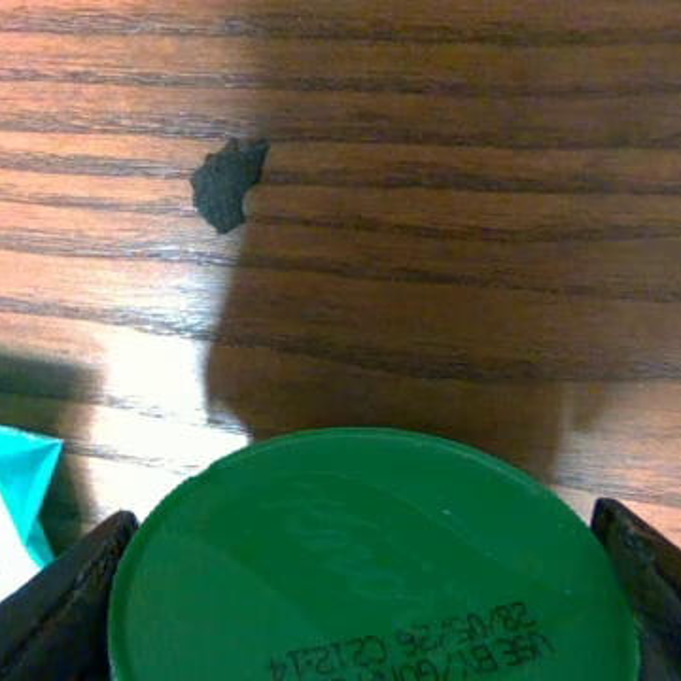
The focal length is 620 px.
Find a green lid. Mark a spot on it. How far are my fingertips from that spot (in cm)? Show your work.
Where the fingertips would meet: at (354, 563), depth ≈ 9.5 cm
Green lid: at (364, 557), depth ≈ 7.6 cm
Ahead = object depth - fingertip depth = 7.6 - 9.5 = -1.9 cm
Right of the fingertips ≈ 0.1 cm
Down from the fingertips ≈ -0.8 cm
Straight-line distance = √(ahead² + right² + down²) = √((-1.9)² + 0.1² + (-0.8)²) = 2.1 cm
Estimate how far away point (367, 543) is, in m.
0.077
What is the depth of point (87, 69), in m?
0.092
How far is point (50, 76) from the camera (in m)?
0.093
